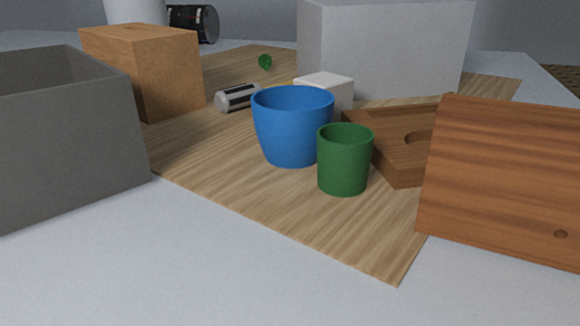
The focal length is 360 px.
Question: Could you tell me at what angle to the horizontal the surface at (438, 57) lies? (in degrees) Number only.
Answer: 90

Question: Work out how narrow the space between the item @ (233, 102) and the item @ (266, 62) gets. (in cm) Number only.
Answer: 7.1

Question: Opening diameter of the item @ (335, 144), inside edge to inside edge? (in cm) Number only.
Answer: 3.0

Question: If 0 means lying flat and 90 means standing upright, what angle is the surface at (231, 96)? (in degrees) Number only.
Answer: 53

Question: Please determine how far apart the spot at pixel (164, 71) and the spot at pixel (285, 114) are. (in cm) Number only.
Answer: 14.7

